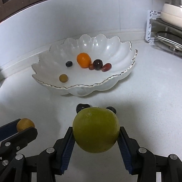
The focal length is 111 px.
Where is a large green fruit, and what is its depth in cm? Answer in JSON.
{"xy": [95, 129], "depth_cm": 9.1}
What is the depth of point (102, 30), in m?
0.407
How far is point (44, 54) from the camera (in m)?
0.307
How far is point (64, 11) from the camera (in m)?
0.303
